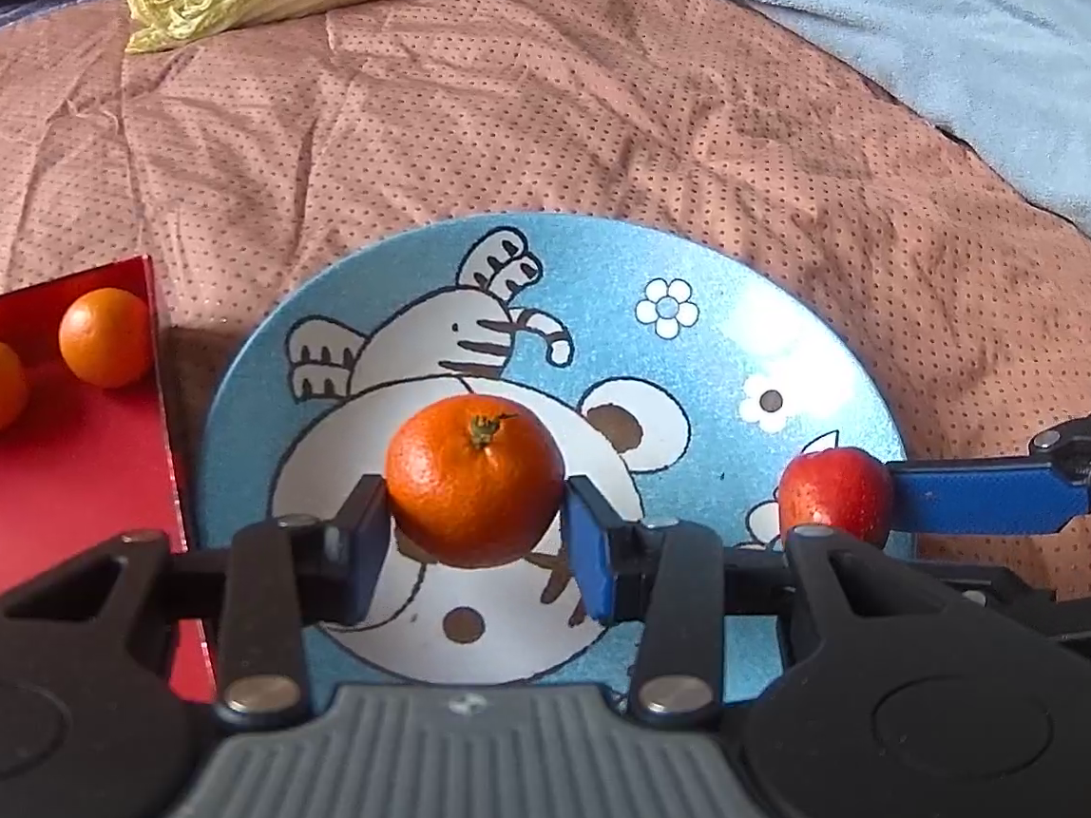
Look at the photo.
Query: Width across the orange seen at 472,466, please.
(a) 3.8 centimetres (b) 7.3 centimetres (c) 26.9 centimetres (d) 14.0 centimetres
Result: a
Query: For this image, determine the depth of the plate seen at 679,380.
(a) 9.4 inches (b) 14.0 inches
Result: a
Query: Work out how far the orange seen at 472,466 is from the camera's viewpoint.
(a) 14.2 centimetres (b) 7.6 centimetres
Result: a
